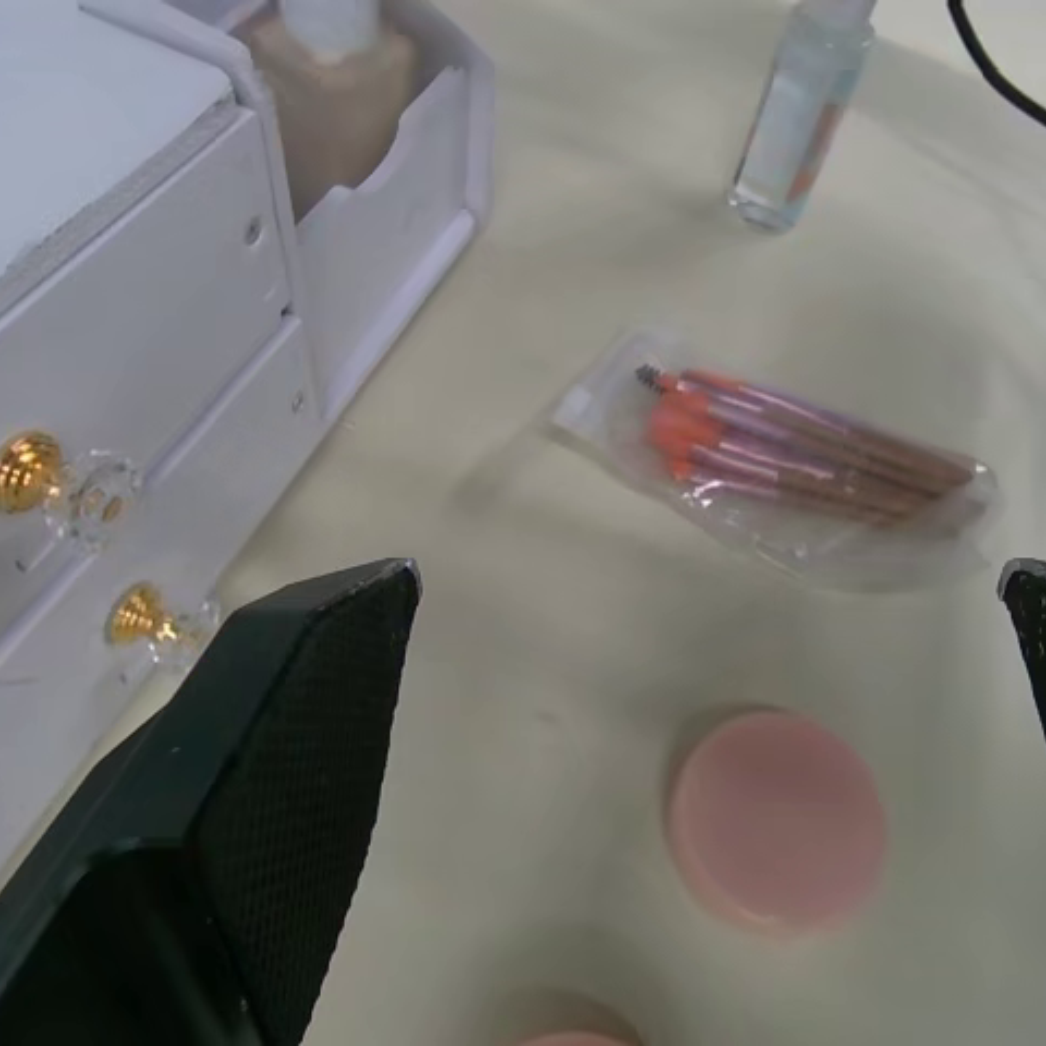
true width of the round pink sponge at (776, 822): 5.5 centimetres
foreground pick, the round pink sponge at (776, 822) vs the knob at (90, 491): the knob
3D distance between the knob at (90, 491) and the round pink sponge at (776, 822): 16.9 centimetres
